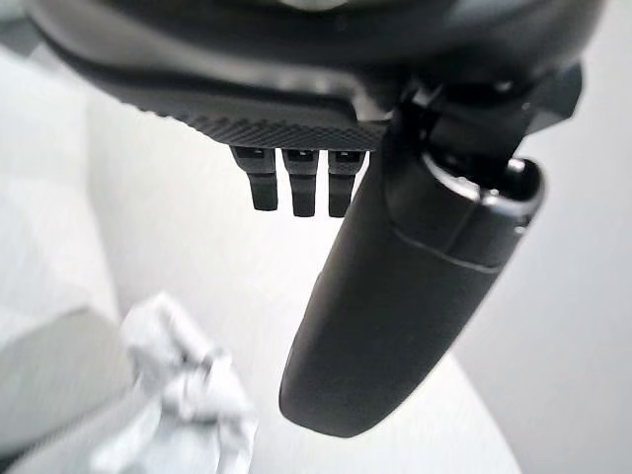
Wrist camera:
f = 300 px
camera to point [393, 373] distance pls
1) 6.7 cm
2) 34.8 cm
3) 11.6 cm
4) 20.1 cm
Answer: 1) 6.7 cm
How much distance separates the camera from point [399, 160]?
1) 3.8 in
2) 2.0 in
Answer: 2) 2.0 in
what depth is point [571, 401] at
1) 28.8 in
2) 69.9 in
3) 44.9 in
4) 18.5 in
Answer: 4) 18.5 in
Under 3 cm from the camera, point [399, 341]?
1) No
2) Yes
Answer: 1) No
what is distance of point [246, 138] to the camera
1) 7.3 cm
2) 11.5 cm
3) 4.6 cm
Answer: 1) 7.3 cm
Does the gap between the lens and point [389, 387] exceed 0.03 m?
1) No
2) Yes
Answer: 2) Yes
